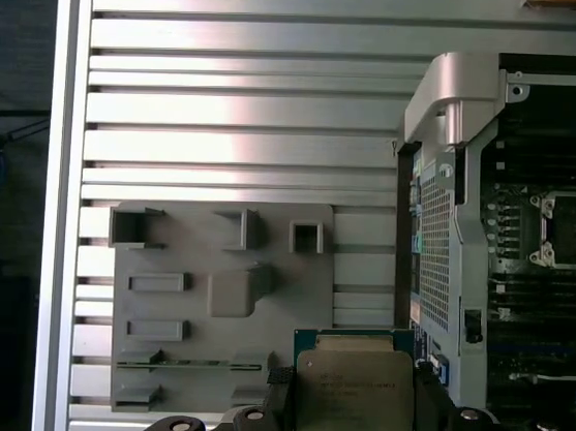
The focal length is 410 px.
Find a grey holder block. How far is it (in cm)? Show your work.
Position in the image: (233, 290)
Opposite edges: (239, 271), (239, 316)
Apparent size = 316 - 271 = 45 px
Real size ≈ 3.0 cm
Distance from the camera = focal length × real size / apparent size = 410 × 3.0 / 45 = 27.3 cm
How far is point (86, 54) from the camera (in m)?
0.427
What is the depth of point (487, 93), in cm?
25.0
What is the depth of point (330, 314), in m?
0.407
